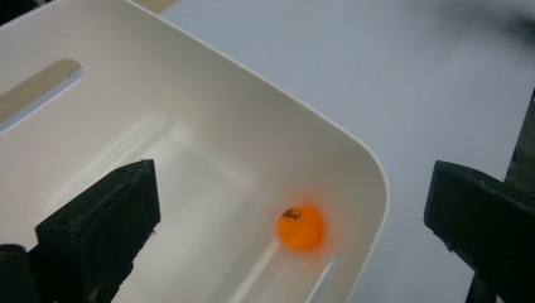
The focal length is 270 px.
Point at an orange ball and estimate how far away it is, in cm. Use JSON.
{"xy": [299, 231], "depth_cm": 25.4}
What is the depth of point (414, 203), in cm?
29.4
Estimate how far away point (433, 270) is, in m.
0.262
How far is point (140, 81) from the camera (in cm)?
27.3
